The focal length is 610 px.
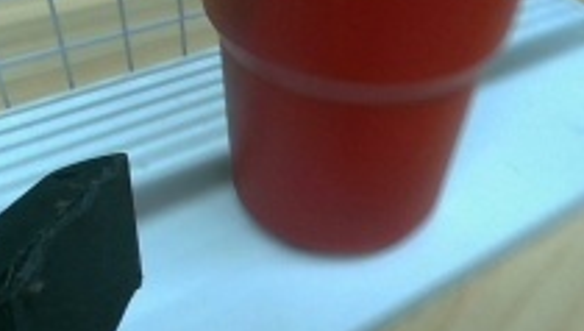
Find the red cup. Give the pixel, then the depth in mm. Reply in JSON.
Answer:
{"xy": [351, 48], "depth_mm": 137}

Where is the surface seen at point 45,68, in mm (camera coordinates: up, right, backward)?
(46, -117, -300)

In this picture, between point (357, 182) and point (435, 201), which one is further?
point (435, 201)

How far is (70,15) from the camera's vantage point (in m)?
0.34

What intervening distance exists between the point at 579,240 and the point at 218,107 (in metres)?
0.15

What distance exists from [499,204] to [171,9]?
0.715 feet

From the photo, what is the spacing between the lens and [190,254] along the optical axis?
19.7 cm

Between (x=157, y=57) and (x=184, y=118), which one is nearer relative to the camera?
(x=184, y=118)

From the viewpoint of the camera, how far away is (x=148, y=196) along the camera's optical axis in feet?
0.71

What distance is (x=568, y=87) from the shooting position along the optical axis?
10.82 inches

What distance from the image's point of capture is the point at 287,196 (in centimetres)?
18.2

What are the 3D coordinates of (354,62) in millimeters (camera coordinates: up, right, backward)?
(23, 15, -140)

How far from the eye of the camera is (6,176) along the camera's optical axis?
220 mm

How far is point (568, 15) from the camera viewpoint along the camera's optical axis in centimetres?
32.8

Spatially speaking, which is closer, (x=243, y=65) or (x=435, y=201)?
(x=243, y=65)

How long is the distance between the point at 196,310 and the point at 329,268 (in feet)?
0.14

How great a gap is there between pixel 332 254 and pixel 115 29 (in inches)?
7.80

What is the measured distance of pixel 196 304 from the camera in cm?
18.3
